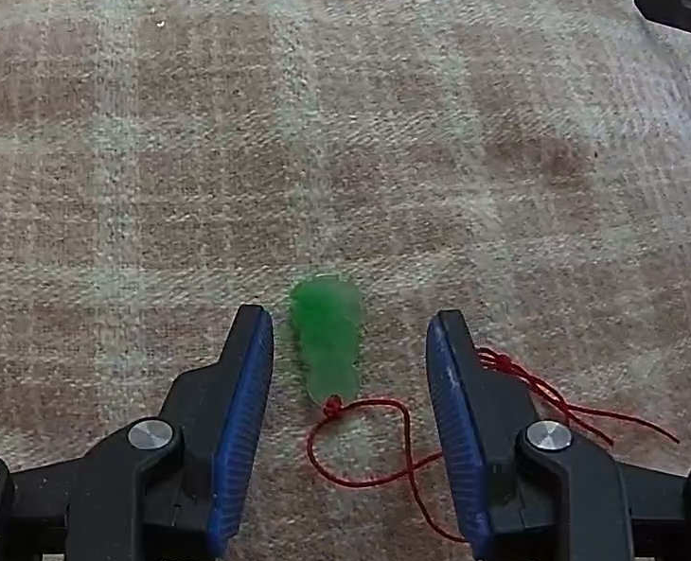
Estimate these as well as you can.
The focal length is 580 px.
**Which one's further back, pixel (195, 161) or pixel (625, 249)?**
Between pixel (625, 249) and pixel (195, 161), the one that lies farther from the camera is pixel (625, 249).

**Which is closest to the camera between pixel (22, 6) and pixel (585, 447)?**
When pixel (22, 6) and pixel (585, 447) are compared by distance to the camera, the closer is pixel (585, 447).

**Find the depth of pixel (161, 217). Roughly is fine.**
From where the picture was taken, pixel (161, 217) is about 0.13m away.

